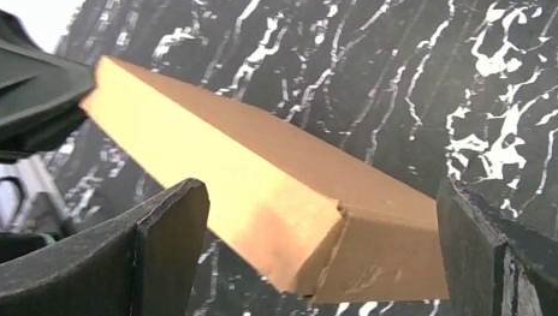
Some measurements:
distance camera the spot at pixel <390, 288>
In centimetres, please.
19.0 centimeters
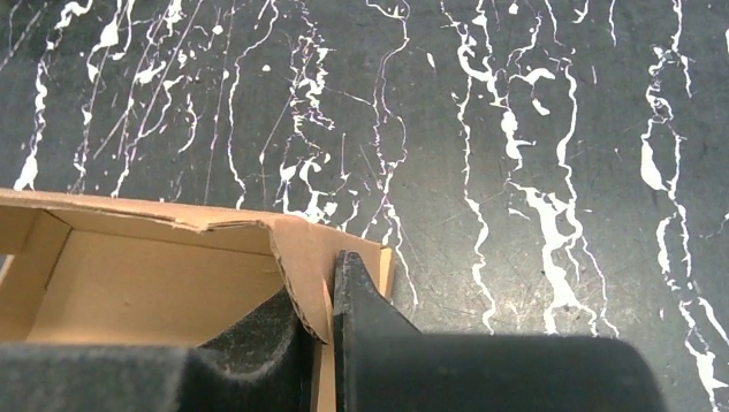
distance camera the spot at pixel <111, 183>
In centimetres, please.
30.4 centimeters
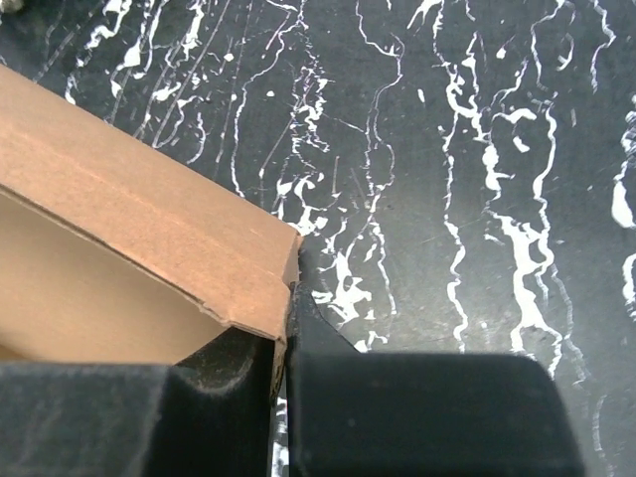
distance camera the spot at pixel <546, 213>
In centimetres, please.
24.8 centimeters
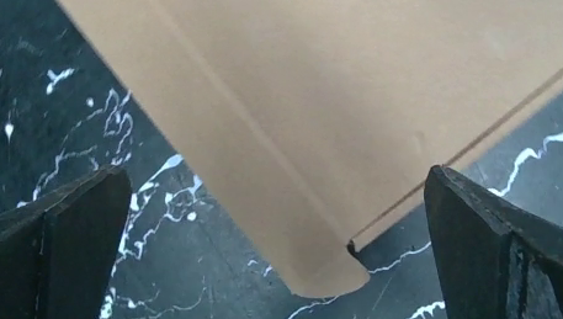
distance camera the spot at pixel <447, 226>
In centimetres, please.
12.8 centimeters
